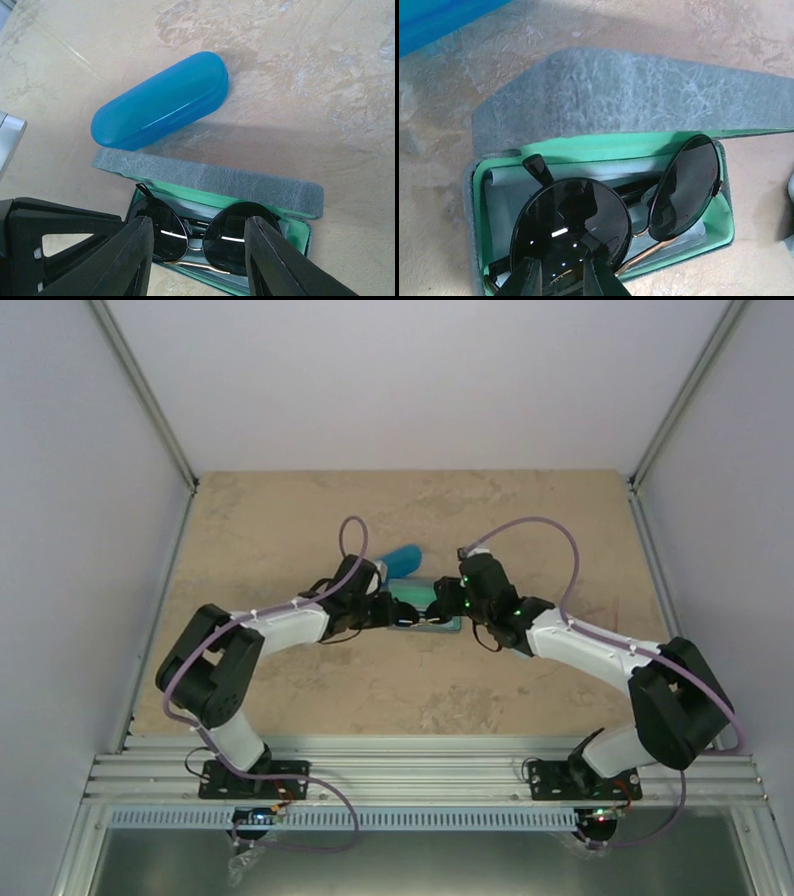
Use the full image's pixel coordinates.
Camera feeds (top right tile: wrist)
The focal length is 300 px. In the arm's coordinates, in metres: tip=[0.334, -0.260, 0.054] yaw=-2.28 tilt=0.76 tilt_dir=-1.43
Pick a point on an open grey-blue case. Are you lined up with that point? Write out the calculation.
Open grey-blue case: at (618, 94)
Spot straight below the gripper: (539, 265)
Gap right in the image ≈ -0.015 m (measured parallel to the ground, though from here the point appears right of the landing spot)
Gap up in the image ≈ 0.044 m
Image right, in the arm's axes = (cos(yaw), sin(yaw)) = (cos(-2.28), sin(-2.28)) = (-0.651, -0.759)
Image up, in the arm's axes = (-sin(yaw), cos(yaw)) = (0.759, -0.651)
Move = gap right × image right + gap up × image up = -0.015 × (-0.651, -0.759) + 0.044 × (0.759, -0.651) = (0.043, -0.017) m
New position = tip + move = (0.334, -0.260) + (0.043, -0.017) = (0.377, -0.277) m
Distance to move = √(0.043² + (-0.017)²) = 0.046 m
Lined up (within 0.02 m)? 0.046 ≥ 0.02, so no
